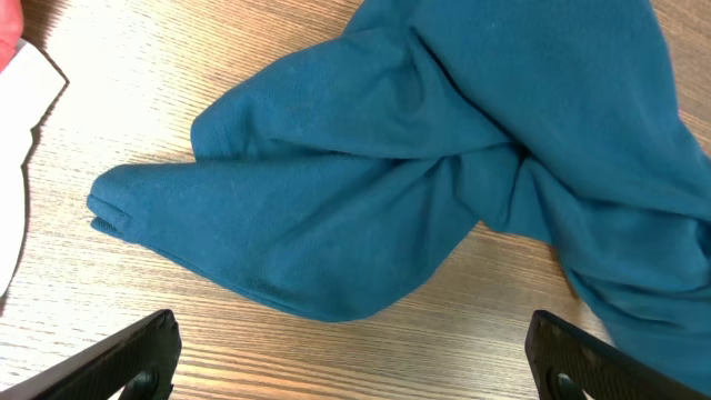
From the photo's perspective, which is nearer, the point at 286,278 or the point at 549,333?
the point at 549,333

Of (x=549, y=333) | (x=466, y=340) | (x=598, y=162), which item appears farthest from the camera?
(x=466, y=340)

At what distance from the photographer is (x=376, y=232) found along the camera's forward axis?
244 millimetres

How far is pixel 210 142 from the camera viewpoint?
212mm

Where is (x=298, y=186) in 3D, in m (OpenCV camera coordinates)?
(-0.035, -0.009, 0.220)

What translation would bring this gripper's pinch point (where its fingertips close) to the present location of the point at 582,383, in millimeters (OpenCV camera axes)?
(48, 4, -21)

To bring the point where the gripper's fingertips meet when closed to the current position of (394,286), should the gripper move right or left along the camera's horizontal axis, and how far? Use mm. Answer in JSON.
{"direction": "right", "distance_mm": 28}

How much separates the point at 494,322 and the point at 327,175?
0.614 feet

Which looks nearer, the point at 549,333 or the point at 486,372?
the point at 549,333

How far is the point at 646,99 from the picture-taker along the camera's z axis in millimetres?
225

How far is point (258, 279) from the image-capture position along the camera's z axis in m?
0.231

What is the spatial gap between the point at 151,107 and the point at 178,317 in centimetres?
13.3

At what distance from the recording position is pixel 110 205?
0.662ft

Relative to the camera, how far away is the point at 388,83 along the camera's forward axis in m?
0.225

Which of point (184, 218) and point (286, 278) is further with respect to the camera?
point (286, 278)

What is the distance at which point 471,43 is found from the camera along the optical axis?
0.216 m

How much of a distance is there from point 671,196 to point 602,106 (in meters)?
0.082

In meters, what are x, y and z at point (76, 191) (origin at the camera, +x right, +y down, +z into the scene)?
(-0.165, -0.005, 0.210)

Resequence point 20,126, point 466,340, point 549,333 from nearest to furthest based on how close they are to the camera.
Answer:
1. point 549,333
2. point 20,126
3. point 466,340

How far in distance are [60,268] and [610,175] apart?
351mm

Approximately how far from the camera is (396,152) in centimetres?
22.3

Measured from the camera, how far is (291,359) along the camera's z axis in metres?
0.254

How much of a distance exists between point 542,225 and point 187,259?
0.255 metres

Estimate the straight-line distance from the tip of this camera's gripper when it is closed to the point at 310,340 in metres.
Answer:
0.176

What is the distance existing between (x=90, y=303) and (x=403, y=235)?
0.202m

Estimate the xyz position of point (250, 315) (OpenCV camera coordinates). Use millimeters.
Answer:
(-71, 77, 243)

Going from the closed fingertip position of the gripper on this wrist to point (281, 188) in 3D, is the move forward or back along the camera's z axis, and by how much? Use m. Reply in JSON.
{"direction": "forward", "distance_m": 0.122}
